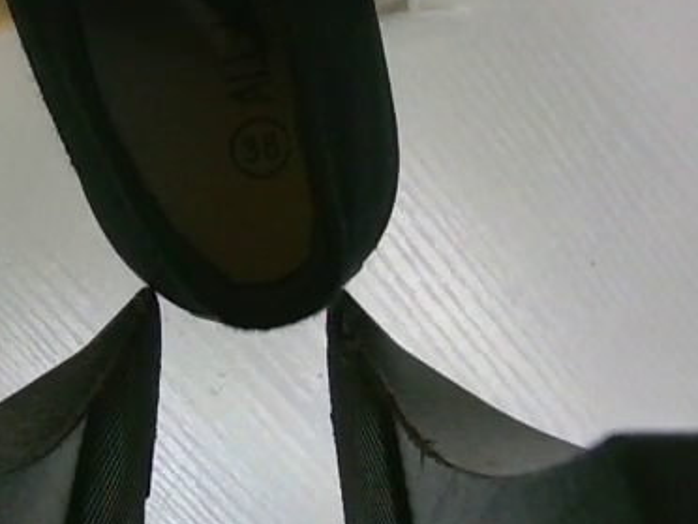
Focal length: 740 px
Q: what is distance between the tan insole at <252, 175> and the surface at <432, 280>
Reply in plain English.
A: About 0.099 metres.
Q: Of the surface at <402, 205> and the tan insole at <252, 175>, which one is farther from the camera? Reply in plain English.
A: Farther: the surface at <402, 205>
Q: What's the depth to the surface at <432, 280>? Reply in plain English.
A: That's 0.215 metres.
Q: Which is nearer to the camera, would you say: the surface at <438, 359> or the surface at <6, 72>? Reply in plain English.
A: The surface at <6, 72> is nearer.
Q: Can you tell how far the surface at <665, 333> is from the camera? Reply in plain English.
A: 0.227 metres or so.
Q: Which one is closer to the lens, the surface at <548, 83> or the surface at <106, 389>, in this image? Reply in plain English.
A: That would be the surface at <106, 389>.
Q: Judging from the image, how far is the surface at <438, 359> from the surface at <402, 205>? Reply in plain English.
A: 0.046 metres
